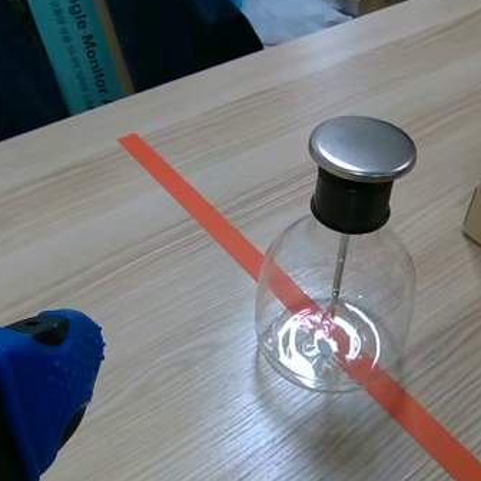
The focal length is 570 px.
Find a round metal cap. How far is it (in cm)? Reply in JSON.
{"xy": [357, 148], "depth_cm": 25.1}
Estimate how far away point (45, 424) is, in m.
0.094
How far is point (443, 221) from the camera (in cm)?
45.5
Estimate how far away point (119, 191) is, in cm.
47.4
